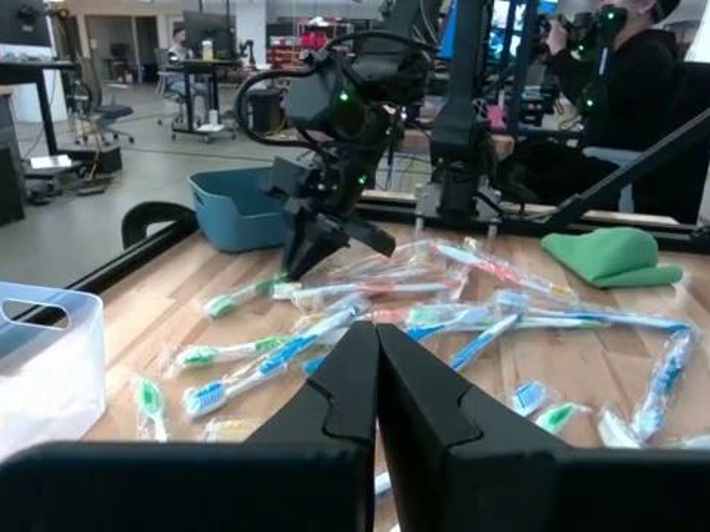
Query: what is distance between the surface at (209, 322) and the surface at (543, 382)
A) 70.2 in
B) 12.0 in
C) 38.9 in
D) 21.6 in
Result: B
Query: Tell me: the surface at (543, 382) or the surface at (311, 175), which is nearer the camera?
A) the surface at (311, 175)
B) the surface at (543, 382)
Result: B
Query: what is distance of the surface at (209, 322) to the camera
A) 8.7 in
B) 18.0 in
C) 37.0 in
D) 76.3 in
Result: B
Query: farther from camera: the surface at (358, 222) or the surface at (99, 222)?
A) the surface at (358, 222)
B) the surface at (99, 222)
Result: B
Query: how far away is the surface at (191, 278) from the camera in this shot
A) 6.0 in
B) 11.3 in
C) 21.3 in
D) 3.2 in
Result: C
